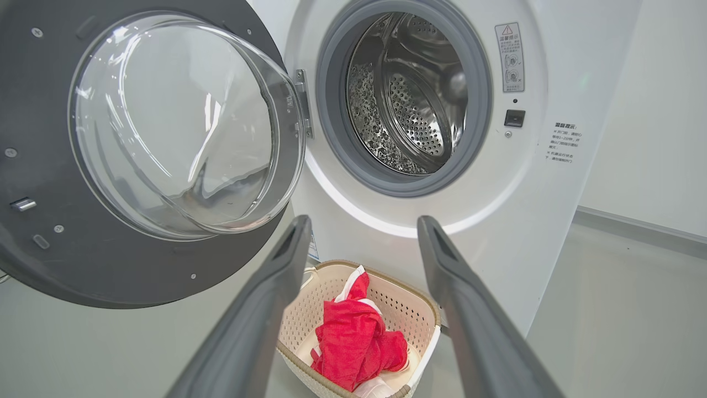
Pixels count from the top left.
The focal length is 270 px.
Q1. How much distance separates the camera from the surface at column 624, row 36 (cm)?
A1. The camera is 23.8 centimeters from the surface at column 624, row 36.

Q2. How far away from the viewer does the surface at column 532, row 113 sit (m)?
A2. I'd say 0.324 meters.

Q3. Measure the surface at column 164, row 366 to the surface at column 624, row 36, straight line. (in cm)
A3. The distance is about 89.7 centimeters.

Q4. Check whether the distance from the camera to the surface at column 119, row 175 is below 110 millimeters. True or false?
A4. False

